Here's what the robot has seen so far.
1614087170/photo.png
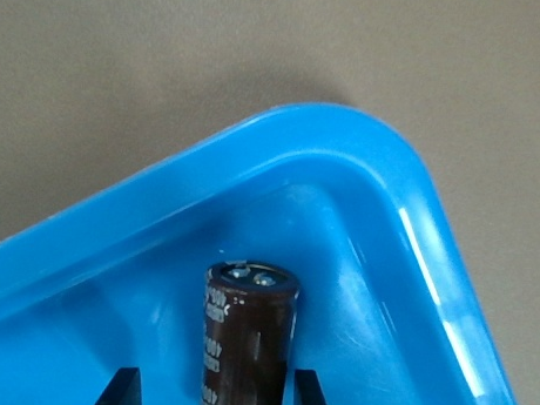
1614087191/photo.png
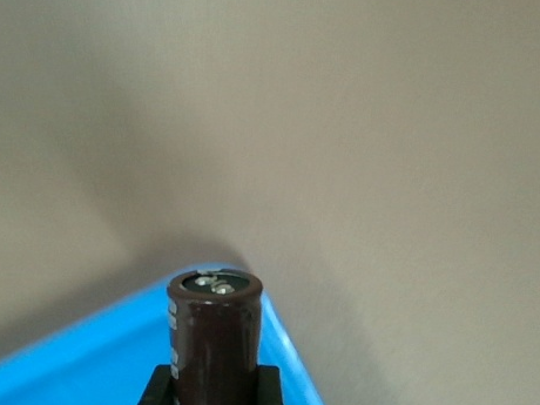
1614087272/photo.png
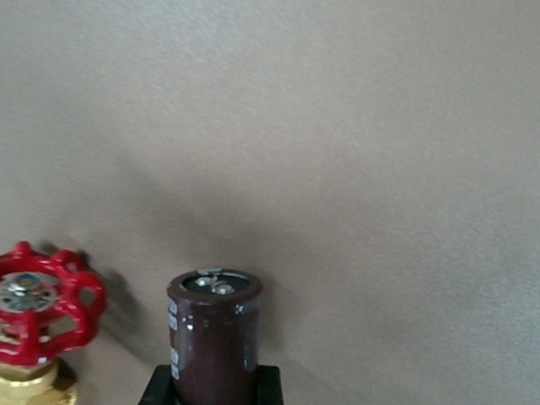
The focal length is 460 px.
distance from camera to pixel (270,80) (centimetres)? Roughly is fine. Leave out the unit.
15
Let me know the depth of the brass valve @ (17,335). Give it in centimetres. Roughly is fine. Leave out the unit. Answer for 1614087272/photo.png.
13
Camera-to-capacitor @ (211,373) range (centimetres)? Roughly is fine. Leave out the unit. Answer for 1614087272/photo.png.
13
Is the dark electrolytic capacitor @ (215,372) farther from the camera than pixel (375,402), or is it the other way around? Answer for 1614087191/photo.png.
pixel (375,402)
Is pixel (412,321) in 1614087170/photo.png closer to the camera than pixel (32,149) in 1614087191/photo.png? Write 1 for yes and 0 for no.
1
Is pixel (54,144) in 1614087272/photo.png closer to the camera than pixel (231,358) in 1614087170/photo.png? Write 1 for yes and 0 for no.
0
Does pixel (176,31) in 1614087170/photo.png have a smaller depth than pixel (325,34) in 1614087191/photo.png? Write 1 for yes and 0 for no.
1
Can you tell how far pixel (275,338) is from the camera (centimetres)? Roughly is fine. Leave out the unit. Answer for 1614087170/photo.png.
13
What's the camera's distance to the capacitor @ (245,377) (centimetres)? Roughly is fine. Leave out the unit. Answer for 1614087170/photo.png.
13
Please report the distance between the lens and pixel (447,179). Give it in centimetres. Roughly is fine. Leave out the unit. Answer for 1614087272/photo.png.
16
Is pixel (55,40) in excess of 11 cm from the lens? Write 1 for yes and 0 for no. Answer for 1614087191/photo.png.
1
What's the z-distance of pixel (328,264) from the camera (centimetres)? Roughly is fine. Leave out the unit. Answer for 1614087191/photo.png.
27
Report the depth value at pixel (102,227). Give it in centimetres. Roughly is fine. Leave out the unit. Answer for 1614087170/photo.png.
12
